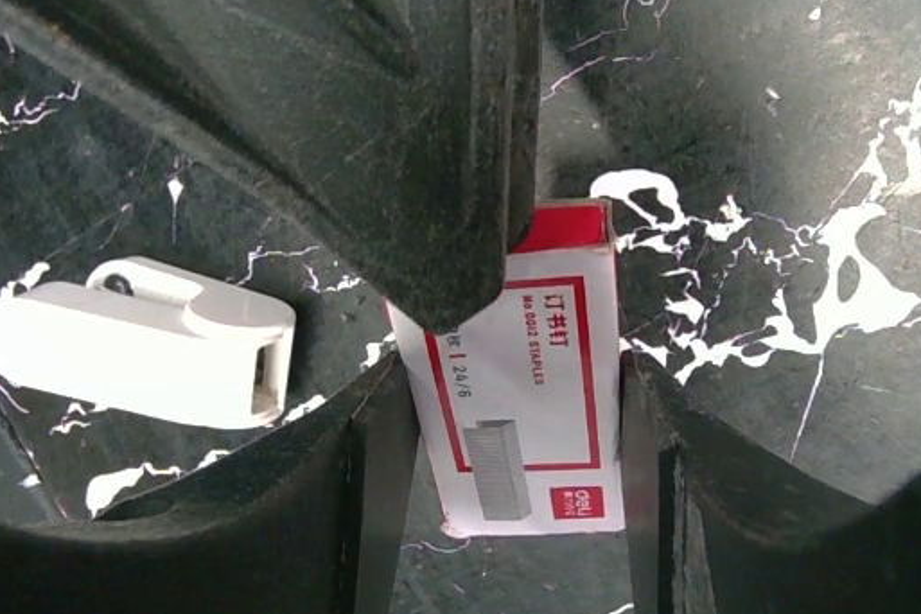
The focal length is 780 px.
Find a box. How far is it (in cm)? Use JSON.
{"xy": [514, 376], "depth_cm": 13.1}
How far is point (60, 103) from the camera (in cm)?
21.2
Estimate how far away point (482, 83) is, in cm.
8.2
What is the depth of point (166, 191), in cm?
20.9
